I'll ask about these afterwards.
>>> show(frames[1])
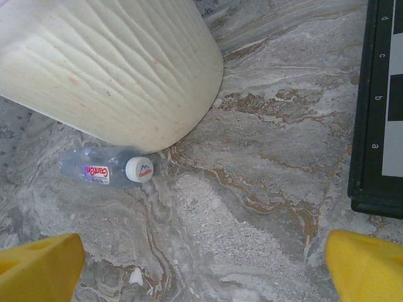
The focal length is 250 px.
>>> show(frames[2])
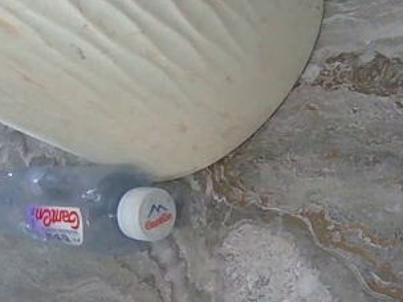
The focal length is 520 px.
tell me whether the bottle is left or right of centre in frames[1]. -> Left
